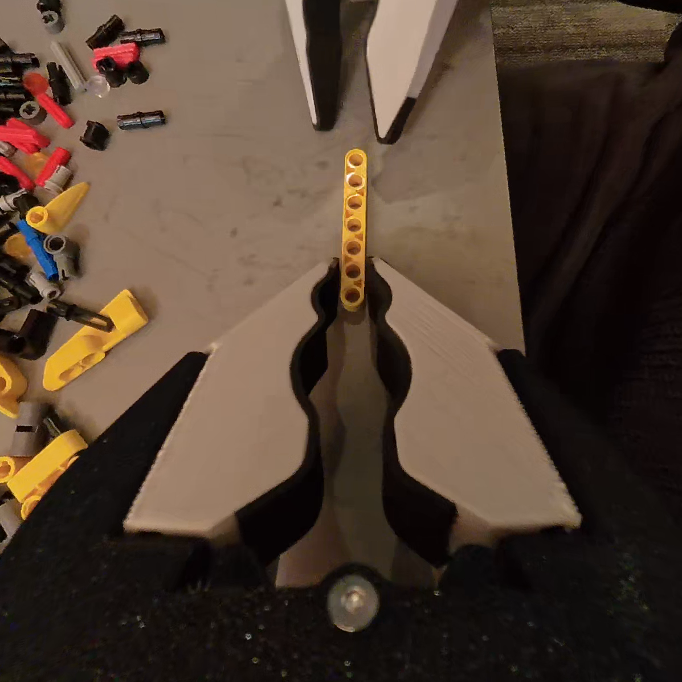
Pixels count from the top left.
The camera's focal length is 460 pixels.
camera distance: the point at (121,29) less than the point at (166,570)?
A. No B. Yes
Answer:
A.
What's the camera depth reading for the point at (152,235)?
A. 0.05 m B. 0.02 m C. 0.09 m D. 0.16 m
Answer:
D.
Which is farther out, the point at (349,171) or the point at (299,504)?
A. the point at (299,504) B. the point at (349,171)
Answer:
B.
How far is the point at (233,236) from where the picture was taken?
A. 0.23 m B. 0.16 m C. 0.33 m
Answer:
B.
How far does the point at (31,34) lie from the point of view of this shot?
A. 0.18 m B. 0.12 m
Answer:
A.
